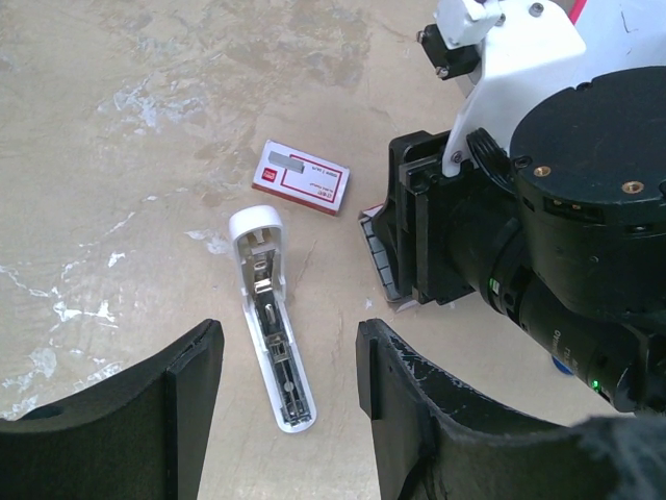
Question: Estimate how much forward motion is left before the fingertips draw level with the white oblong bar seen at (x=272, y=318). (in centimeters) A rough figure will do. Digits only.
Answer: 9

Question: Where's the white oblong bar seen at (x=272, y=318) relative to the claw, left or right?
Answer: left

